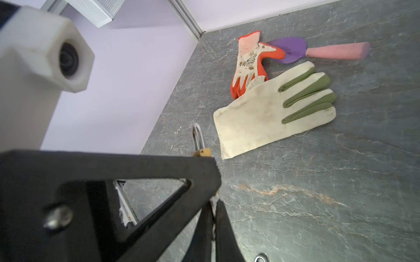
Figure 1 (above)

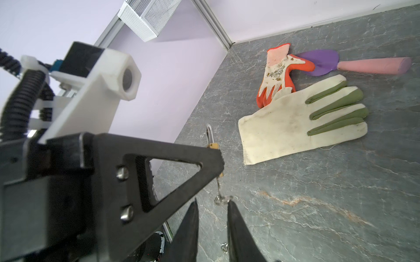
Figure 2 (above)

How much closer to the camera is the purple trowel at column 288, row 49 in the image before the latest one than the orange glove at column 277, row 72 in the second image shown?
0.056m

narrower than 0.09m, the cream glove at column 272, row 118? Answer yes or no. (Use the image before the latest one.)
no

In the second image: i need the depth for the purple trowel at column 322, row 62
approximately 0.356m

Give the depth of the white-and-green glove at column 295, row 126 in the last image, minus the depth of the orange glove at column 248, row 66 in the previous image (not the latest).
-0.077m

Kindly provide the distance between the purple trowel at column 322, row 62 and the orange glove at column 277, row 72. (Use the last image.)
approximately 0.104m

